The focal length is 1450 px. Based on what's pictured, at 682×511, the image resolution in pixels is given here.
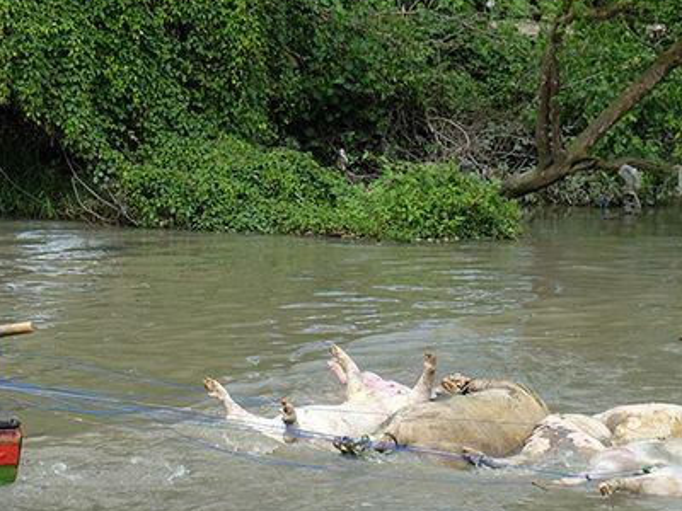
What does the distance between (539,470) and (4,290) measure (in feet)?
23.6

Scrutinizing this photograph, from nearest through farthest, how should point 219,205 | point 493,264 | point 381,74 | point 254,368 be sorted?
1. point 254,368
2. point 493,264
3. point 219,205
4. point 381,74

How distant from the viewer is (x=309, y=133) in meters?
23.1

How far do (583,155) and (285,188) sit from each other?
456 cm

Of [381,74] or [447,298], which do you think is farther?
[381,74]

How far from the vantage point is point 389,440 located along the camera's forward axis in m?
7.94

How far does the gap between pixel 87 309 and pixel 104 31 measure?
25.2 ft

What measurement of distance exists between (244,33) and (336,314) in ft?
27.8

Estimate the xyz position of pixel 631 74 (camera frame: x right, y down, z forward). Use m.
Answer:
(4.21, -2.63, 21.15)

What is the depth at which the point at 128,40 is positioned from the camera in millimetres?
19410

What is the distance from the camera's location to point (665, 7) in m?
19.0

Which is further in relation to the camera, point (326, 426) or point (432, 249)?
point (432, 249)

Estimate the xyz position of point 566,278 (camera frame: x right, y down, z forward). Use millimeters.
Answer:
(2295, 234, 14792)

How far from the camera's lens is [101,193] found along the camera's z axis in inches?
771

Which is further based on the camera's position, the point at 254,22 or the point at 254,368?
the point at 254,22

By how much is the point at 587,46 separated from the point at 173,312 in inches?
392

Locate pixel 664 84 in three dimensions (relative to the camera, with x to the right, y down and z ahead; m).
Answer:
(4.57, -2.42, 20.64)

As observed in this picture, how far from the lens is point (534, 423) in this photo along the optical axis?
26.5ft

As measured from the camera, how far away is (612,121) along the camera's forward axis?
65.7 ft

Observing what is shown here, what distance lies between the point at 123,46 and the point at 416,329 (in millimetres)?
9013

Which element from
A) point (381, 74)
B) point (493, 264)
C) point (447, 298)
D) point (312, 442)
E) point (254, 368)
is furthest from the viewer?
point (381, 74)

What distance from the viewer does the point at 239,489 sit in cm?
734

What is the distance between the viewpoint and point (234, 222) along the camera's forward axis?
1853 cm
